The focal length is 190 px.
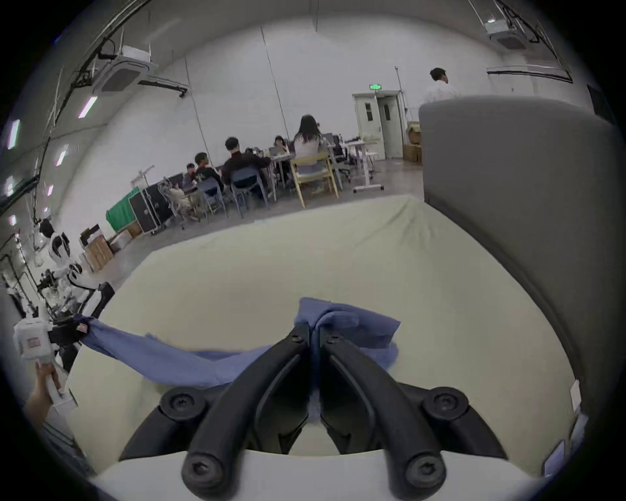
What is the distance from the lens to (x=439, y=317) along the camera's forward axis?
0.337 meters

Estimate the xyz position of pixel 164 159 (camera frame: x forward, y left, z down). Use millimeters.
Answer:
(4602, 5161, -3187)

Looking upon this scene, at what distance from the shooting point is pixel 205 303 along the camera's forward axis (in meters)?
0.548

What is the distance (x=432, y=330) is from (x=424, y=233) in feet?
1.340

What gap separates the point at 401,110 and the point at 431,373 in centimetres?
651.0

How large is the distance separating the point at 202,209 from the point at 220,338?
4.304 metres

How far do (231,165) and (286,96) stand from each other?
3.551m

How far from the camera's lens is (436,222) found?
2.138 ft

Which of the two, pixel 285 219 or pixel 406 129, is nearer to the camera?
pixel 285 219

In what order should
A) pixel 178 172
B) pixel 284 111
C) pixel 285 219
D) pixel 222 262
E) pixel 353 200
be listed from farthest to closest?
pixel 178 172, pixel 284 111, pixel 353 200, pixel 285 219, pixel 222 262

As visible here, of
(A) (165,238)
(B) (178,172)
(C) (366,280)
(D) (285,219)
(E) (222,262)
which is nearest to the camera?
(C) (366,280)

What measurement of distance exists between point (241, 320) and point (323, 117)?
5.602 m

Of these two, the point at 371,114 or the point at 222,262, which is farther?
the point at 371,114

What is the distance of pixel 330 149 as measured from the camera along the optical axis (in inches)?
103.72

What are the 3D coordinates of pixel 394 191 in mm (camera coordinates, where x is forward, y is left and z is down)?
(2518, -1225, -893)

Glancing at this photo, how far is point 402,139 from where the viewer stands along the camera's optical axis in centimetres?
482.2

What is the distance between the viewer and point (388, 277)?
481mm

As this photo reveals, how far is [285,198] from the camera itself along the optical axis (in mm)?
3306

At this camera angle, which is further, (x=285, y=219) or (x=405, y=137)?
(x=405, y=137)

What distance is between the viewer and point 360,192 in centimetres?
269.6

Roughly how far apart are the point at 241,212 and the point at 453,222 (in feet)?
10.019

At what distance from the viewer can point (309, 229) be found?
832 millimetres

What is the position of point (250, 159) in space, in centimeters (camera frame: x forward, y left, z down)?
(233.7, 88.6, -130.4)
